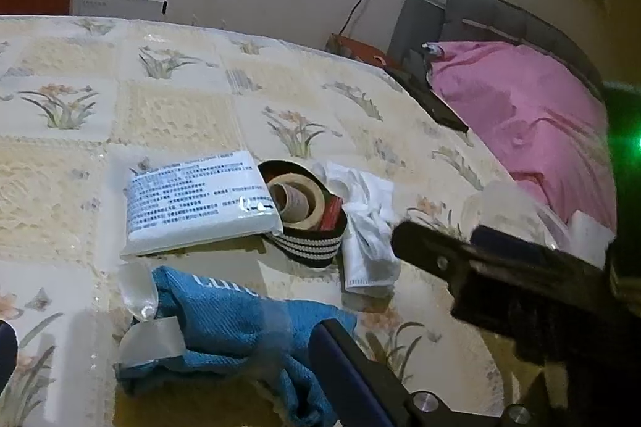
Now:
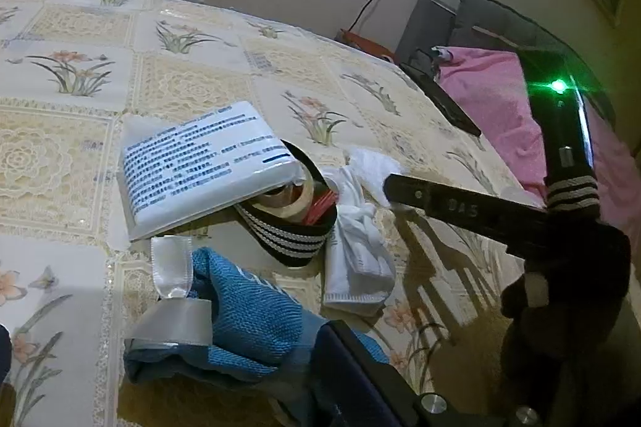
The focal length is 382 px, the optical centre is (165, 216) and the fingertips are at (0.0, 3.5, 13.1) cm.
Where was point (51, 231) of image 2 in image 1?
[44, 257]
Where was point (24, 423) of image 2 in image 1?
[24, 426]
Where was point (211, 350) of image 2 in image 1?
[186, 356]
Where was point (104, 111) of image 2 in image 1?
[90, 142]
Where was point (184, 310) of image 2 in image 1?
[159, 328]
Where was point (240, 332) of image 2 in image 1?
[212, 334]
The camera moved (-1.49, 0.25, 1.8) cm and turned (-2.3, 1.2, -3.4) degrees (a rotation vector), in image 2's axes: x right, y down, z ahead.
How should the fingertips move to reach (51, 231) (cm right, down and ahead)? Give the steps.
Same point in image 1: (44, 257)
Lens distortion: too large to triangulate
Depth ≈ 17.1 cm
Right of the camera ≈ -5.3 cm
Down from the camera ≈ 0.7 cm
From the fingertips = (right, down, depth) - fingertips = (-5.3, 0.7, 17.1) - (0.0, 3.5, 13.1) = (-5.3, -2.8, 4.0) cm
Would the fingertips close on that exact spot? no
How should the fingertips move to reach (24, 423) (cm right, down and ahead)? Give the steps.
Same point in image 1: (24, 426)
Lens distortion: too large to triangulate
Depth ≈ 11.3 cm
Right of the camera ≈ -4.9 cm
Down from the camera ≈ 7.3 cm
From the fingertips = (right, down, depth) - fingertips = (-4.9, 7.3, 11.3) - (0.0, 3.5, 13.1) = (-4.9, 3.8, -1.8) cm
Would the fingertips close on that exact spot? no
